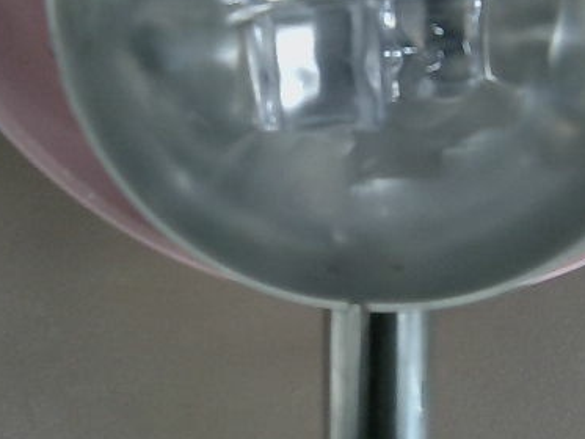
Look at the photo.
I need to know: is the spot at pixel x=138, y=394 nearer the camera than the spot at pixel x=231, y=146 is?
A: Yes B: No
B
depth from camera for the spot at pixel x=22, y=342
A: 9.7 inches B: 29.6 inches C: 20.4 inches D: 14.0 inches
A
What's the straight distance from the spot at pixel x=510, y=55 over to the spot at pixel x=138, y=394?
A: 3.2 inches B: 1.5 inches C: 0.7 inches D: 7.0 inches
D
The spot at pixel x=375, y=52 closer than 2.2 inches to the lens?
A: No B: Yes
A
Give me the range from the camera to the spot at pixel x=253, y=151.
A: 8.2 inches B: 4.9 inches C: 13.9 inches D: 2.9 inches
B
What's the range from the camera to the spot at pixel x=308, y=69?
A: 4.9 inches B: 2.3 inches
A
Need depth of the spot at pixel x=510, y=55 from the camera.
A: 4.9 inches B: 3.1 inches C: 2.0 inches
A
